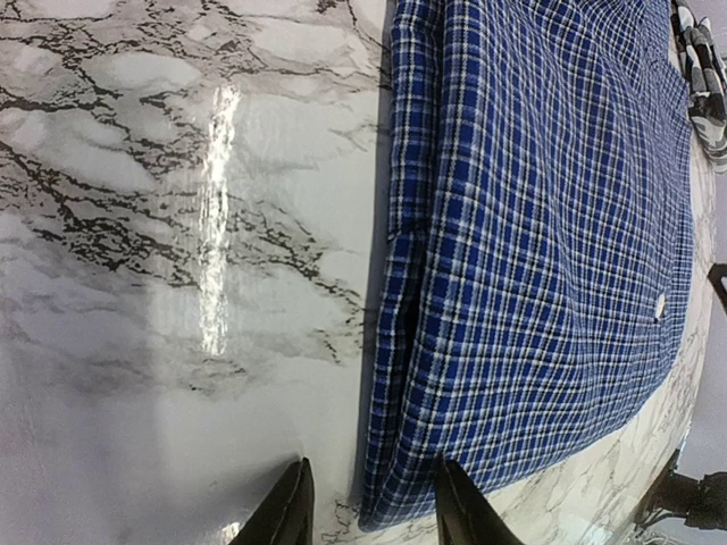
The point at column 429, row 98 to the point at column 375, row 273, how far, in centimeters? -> 5.0 centimeters.
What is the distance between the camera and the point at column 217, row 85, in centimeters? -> 7.5 centimeters.
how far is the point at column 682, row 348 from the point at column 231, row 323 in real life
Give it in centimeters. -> 48.8 centimeters.
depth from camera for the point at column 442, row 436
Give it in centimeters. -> 9.8 centimeters.
